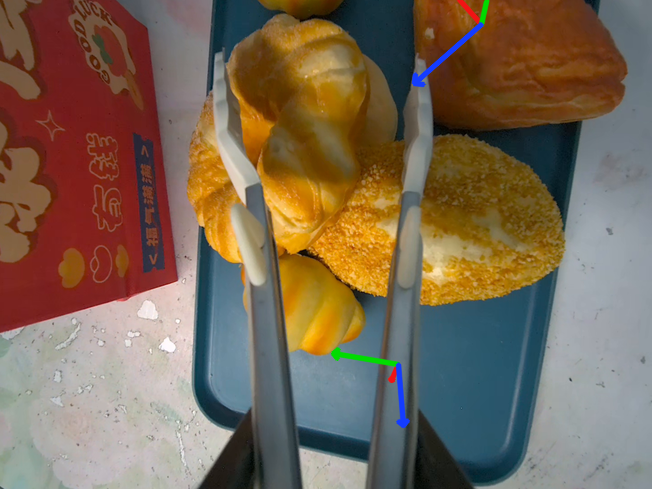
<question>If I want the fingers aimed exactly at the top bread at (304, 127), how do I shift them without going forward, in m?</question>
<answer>That's 0.009 m left and 0.069 m up.</answer>
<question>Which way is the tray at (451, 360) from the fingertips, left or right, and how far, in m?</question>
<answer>Close to 0.097 m right.</answer>
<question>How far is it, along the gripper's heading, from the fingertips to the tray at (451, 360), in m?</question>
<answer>Still 0.113 m.</answer>
